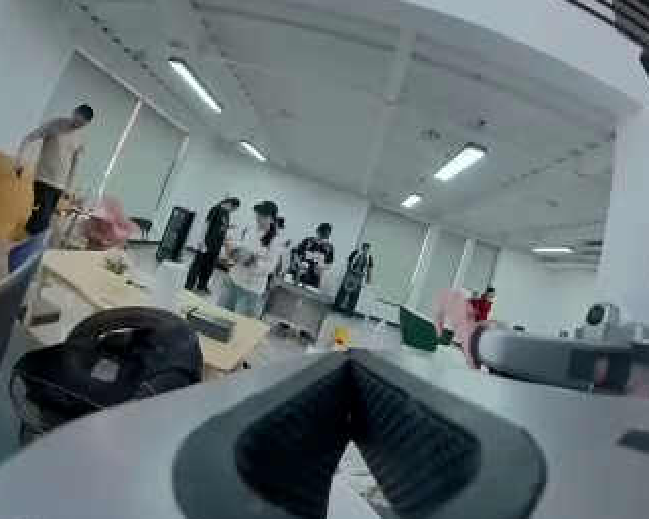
Operator: Give the depth of the spot at column 114, row 65 relative to the camera. No need to be exact.
Robot: 3.2 m
Operator: When you look at this picture and think about how far things are from the camera, which would you say is nearer, the spot at column 603, row 106 or the spot at column 595, row 252?
Robot: the spot at column 603, row 106
Operator: Please report the distance between the lens and the spot at column 307, row 130. No need to be exact.
Robot: 4.1 m
Operator: is the spot at column 140, row 329 nearer to camera compared to the spot at column 76, row 17
Robot: yes
Operator: How far from the spot at column 262, row 169 is the spot at column 140, row 329? No need to be exact.
Robot: 4.2 m
Operator: What depth would a depth sensor at the camera report for the spot at column 262, row 169? No need to be exact.
Robot: 4.8 m
